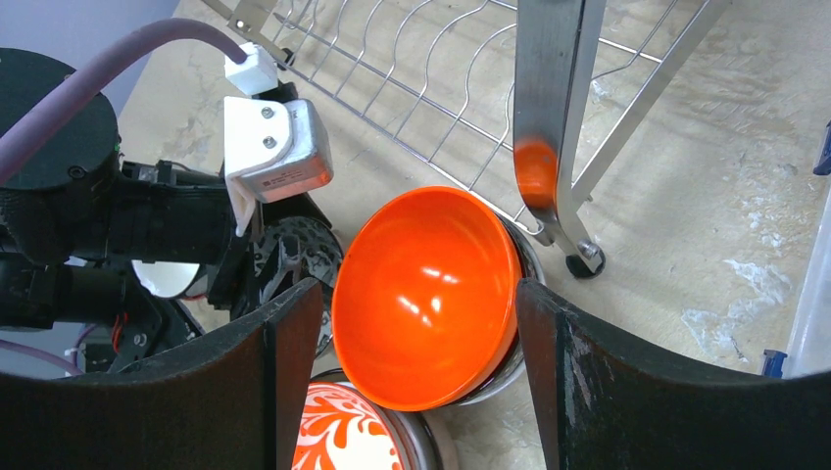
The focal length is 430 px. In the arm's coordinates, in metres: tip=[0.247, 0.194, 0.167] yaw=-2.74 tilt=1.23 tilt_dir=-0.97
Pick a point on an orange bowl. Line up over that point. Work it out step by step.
Orange bowl: pixel (428, 276)
Where the gripper would land: (488, 307)
Error right in the image: about -0.042 m
Error up in the image: about 0.023 m
Image right, in the arm's axes = (cos(yaw), sin(yaw)) = (cos(-2.74), sin(-2.74)) = (-0.920, -0.391)
Image up, in the arm's axes = (-sin(yaw), cos(yaw)) = (0.391, -0.920)
Move = error right * image right + error up * image up = -0.042 * (-0.920, -0.391) + 0.023 * (0.391, -0.920) = (0.048, -0.005) m
New position = tip + move = (0.247, 0.194) + (0.048, -0.005) = (0.295, 0.189) m
Distance to move = sqrt(0.048^2 + (-0.005)^2) = 0.048 m
Lined up to begin with (within 0.02 m)? 0.048 >= 0.02, so no
